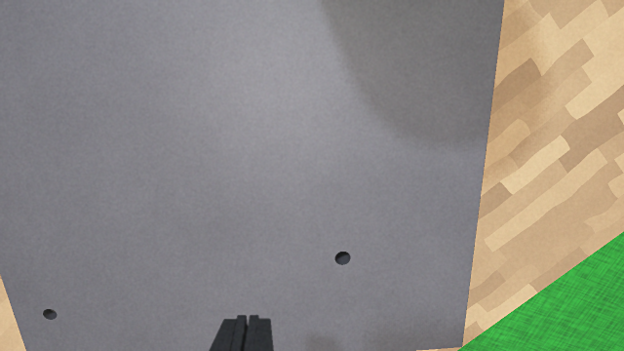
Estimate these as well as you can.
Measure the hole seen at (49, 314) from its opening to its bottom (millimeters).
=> 5 mm.
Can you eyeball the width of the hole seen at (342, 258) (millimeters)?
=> 6 mm.
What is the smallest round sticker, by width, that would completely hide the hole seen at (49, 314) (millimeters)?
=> 5 mm.
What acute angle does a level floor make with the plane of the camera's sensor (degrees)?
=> 21°.
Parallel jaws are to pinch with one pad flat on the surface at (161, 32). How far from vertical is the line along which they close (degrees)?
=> 0°.
